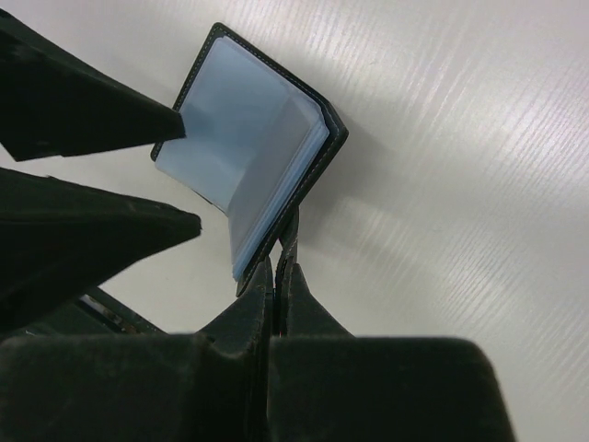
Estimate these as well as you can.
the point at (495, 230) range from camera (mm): 204
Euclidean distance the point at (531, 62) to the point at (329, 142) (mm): 117
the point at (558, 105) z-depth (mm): 181
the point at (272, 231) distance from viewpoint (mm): 171
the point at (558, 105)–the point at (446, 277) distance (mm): 109
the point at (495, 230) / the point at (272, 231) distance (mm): 129
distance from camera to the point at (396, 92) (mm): 203
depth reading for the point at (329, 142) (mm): 154
